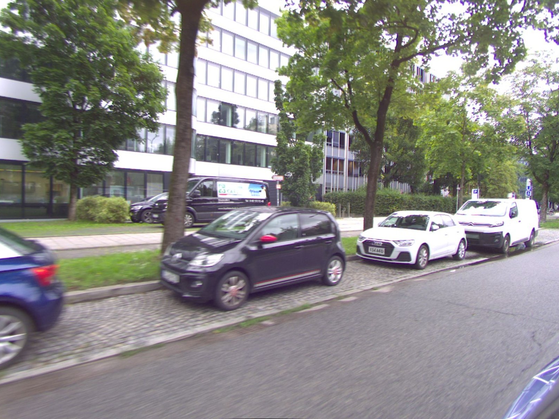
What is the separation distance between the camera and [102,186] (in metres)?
22.6

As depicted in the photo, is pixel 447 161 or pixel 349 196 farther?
pixel 349 196

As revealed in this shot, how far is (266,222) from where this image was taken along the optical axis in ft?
18.4

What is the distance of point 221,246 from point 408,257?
17.5 feet

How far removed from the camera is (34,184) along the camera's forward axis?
22009 millimetres

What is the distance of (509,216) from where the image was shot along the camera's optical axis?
12.5 m

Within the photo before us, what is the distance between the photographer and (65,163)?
54.8ft

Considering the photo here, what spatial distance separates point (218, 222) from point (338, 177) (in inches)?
1442

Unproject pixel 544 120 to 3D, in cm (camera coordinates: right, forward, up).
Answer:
(2127, 2869, 689)

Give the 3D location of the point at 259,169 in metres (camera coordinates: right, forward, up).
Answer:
(-1.97, 33.54, 3.70)

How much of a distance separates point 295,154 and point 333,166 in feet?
58.3

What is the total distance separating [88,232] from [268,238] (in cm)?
826

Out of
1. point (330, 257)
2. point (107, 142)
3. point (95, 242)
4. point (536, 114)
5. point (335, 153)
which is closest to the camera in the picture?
point (330, 257)

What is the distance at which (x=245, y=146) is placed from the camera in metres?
32.3

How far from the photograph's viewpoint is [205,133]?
96.9 ft

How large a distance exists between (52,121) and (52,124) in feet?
0.42

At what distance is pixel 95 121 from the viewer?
1634 centimetres

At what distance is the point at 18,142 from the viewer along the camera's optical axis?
63.4ft

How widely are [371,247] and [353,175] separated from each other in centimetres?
3585

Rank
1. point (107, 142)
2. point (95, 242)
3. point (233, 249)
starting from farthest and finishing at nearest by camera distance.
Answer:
point (107, 142) → point (95, 242) → point (233, 249)

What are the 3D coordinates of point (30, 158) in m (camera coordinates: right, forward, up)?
(-14.55, 19.72, 2.85)

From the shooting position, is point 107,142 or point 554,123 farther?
point 554,123

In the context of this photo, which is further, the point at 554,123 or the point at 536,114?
the point at 536,114
